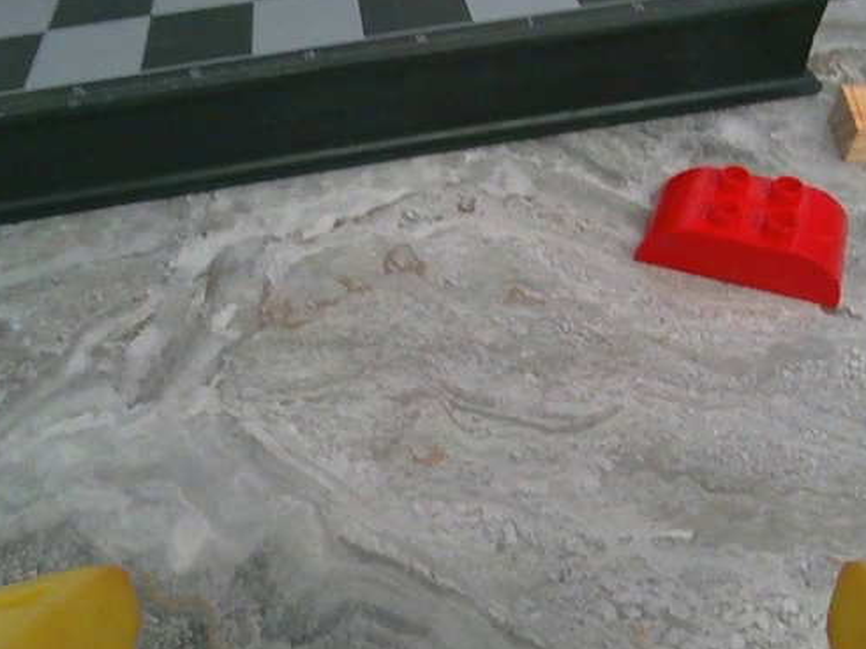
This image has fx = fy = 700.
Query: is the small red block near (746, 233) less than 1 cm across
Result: No.
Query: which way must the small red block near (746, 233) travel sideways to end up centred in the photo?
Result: left
